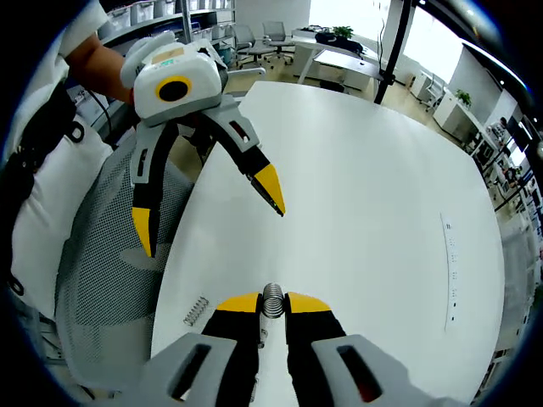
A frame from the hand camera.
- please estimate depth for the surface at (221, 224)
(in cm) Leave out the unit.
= 28.2
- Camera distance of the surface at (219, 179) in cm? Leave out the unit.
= 32.2
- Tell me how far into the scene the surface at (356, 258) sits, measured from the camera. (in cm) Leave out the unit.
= 26.1
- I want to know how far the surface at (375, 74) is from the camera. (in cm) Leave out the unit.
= 50.2
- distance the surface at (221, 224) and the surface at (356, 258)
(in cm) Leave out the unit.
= 22.6
